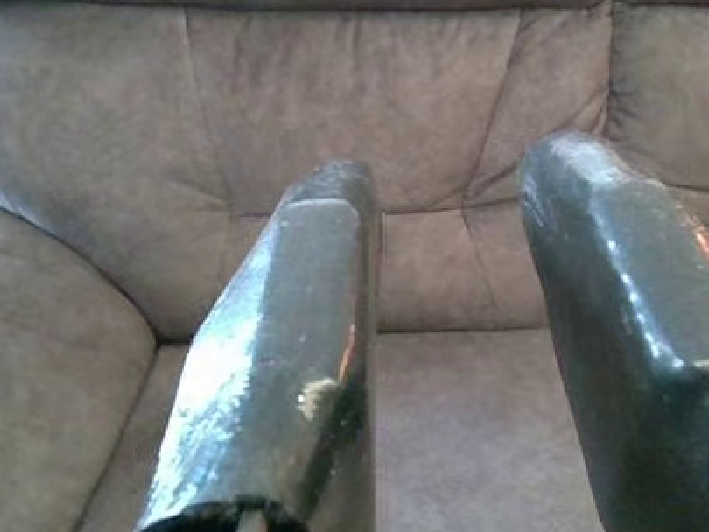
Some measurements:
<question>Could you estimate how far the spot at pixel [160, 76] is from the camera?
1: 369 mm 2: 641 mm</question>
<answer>2: 641 mm</answer>
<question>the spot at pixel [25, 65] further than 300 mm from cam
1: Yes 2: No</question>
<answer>1: Yes</answer>
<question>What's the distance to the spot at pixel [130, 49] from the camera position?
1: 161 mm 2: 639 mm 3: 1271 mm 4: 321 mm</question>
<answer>2: 639 mm</answer>
